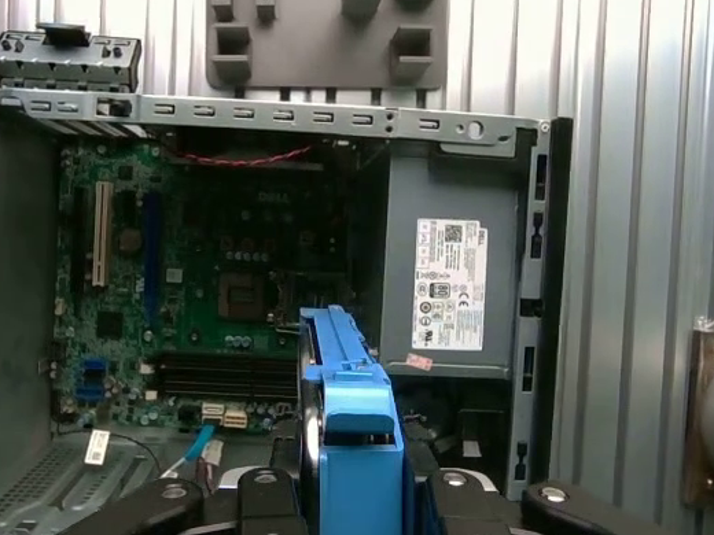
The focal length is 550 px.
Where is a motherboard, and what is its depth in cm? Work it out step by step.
Location: (191, 258)
Edge pixels: (57, 279), (348, 296)
Span in the image = sqrt((348 - 57)**2 + (296 - 279)**2) = 291 px
True span ~ 24.4 cm
Depth = focal length * true span / span in the image = 550 * 24.4 / 291 = 46.1 cm
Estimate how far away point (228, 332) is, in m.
0.46
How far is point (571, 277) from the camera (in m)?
0.48
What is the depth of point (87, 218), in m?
0.45
